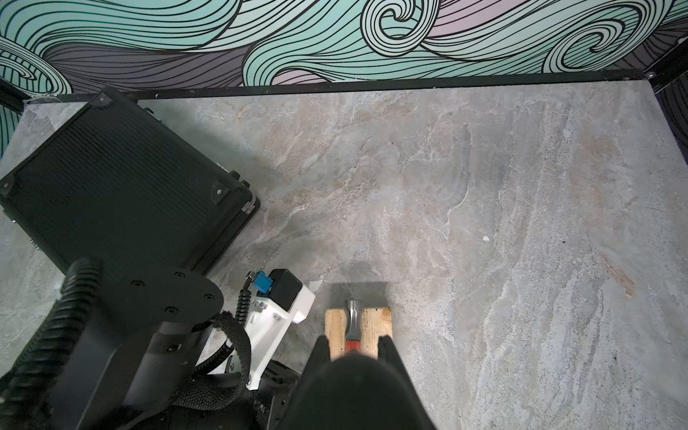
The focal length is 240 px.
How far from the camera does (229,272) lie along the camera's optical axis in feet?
1.125

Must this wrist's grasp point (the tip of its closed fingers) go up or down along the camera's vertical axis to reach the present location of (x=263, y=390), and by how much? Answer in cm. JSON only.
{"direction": "down", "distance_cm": 8.3}

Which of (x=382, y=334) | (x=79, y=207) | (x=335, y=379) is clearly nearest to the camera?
(x=335, y=379)

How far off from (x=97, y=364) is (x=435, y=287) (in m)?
0.321

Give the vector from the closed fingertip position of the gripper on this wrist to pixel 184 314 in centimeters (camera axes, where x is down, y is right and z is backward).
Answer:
(0.3, -9.4, -4.0)

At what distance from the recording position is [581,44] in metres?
0.409

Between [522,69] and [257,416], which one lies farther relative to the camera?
[522,69]

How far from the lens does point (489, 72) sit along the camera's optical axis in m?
0.455

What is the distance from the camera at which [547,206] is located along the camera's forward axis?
0.359 meters

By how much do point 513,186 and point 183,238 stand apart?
468 millimetres

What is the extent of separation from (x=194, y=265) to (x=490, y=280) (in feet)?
1.279

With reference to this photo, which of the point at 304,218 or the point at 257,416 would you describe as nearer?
the point at 257,416

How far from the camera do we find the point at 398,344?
0.309m

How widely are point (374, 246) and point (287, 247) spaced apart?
127mm

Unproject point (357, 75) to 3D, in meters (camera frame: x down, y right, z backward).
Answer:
(-0.242, 0.014, -0.457)

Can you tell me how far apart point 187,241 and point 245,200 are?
8.2 cm

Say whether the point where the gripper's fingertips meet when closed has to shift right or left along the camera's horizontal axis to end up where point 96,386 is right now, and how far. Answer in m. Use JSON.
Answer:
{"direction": "left", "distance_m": 0.115}

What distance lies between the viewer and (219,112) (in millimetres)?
431

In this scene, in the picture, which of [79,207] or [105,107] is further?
[105,107]

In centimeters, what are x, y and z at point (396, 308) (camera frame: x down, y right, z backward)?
(11.9, 6.3, -32.2)

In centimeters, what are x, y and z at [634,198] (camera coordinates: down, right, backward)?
(-2.0, 42.4, -35.9)

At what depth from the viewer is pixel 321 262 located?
34.3 centimetres

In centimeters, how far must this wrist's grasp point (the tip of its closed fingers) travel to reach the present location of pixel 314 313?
24.4

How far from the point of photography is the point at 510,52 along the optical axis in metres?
0.422

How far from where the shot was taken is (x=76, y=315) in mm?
105

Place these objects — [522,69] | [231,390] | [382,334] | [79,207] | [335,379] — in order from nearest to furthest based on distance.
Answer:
[335,379], [231,390], [382,334], [79,207], [522,69]

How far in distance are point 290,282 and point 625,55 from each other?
2.182 ft
